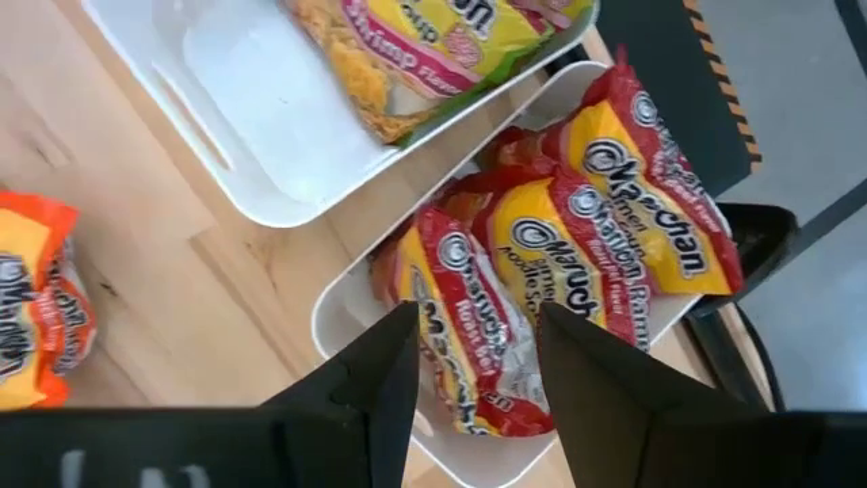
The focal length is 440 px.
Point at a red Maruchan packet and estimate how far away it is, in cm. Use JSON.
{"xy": [431, 265], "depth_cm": 18.2}
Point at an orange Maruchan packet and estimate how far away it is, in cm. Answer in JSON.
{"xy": [37, 221], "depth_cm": 20.9}
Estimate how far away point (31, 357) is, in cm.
21.7
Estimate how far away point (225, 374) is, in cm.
27.2
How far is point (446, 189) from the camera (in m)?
0.268
